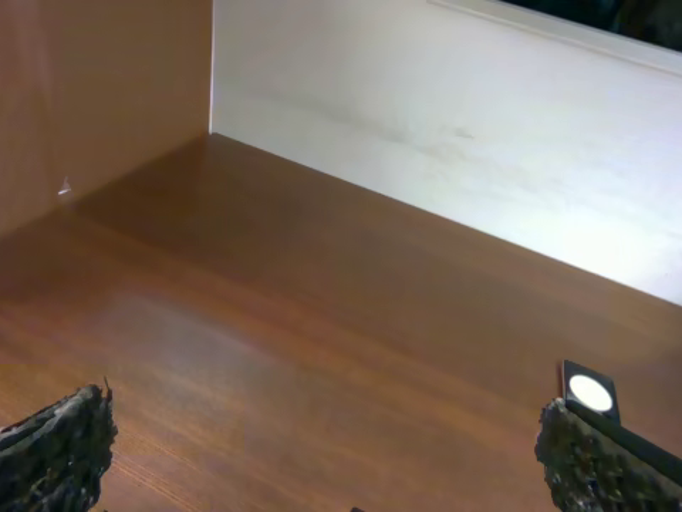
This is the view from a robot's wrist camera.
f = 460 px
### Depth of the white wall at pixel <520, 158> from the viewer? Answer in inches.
33.0 inches

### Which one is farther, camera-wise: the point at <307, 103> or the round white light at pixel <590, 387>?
the point at <307, 103>

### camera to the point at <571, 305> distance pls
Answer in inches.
31.1 inches

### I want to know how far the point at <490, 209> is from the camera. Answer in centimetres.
90.2 centimetres

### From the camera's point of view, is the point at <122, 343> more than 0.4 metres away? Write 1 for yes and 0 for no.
1

